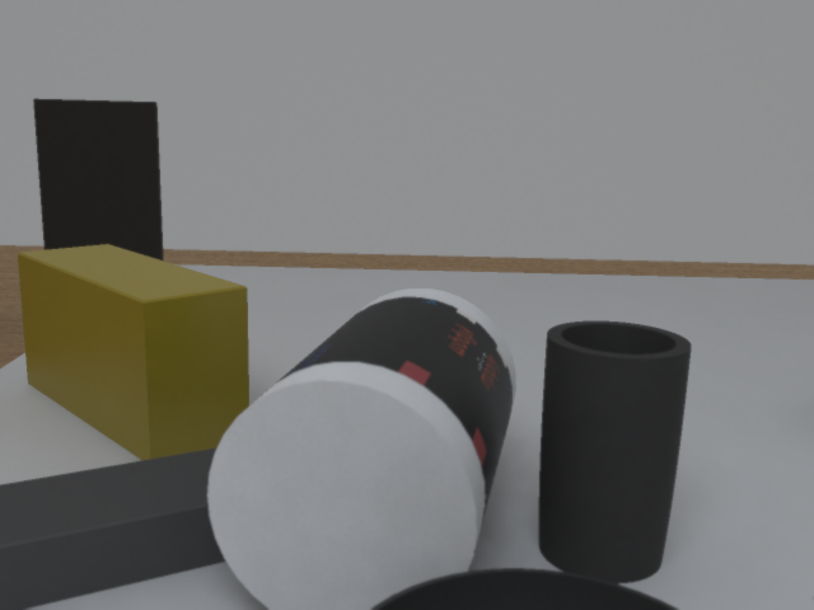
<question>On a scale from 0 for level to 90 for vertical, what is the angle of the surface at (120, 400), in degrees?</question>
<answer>90 deg</answer>
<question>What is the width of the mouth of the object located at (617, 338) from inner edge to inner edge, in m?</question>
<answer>0.031 m</answer>
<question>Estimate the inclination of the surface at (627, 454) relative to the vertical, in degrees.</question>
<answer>1 deg</answer>
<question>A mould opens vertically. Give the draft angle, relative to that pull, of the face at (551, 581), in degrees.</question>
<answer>3 deg</answer>
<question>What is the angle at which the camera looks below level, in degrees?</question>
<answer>13 deg</answer>
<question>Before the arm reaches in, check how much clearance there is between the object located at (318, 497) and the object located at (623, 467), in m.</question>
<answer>0.011 m</answer>
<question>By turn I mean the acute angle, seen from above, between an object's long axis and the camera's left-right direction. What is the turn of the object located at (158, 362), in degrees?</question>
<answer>47 deg</answer>
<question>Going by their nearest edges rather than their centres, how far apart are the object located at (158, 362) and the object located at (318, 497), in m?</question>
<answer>0.036 m</answer>
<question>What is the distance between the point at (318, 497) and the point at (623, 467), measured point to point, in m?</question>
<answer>0.082 m</answer>
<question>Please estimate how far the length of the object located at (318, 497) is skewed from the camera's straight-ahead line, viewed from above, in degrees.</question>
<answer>12 deg</answer>
